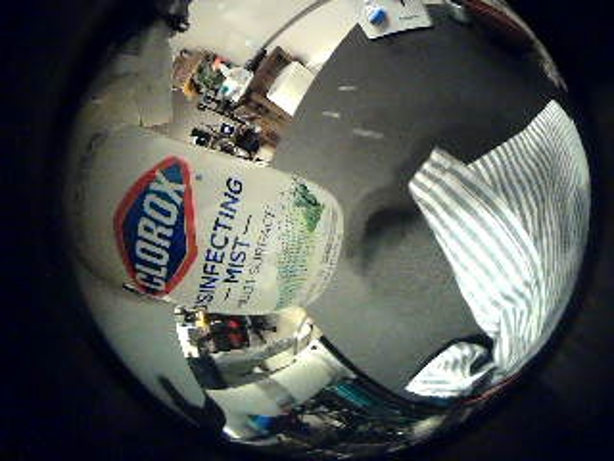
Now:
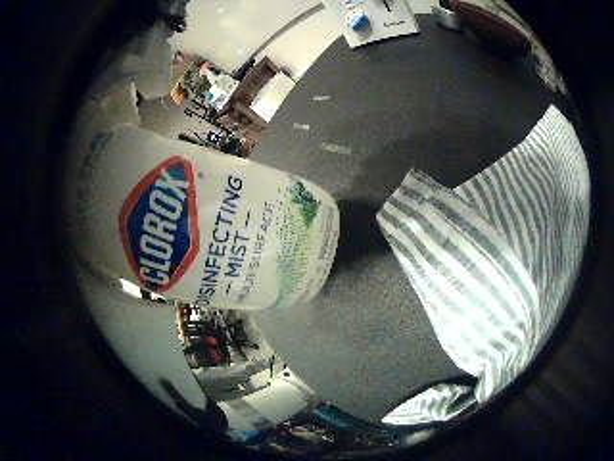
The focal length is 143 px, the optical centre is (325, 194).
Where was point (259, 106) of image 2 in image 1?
[276, 95]
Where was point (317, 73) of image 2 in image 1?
[338, 64]
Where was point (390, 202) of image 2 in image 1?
[420, 172]
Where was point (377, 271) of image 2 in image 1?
[407, 233]
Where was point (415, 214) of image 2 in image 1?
[439, 181]
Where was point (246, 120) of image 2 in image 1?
[262, 109]
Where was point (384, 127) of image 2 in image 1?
[408, 114]
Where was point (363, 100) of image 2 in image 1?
[387, 89]
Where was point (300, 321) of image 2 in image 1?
[338, 286]
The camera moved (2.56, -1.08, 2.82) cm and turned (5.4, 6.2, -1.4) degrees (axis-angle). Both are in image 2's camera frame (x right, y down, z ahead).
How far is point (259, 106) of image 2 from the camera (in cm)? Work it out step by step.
In image 1: (276, 95)
Lens distortion: too large to triangulate
Estimated depth ≈ 65.1 cm
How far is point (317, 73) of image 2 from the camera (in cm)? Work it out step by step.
In image 1: (338, 64)
Lens distortion: too large to triangulate
Estimated depth ≈ 27.2 cm
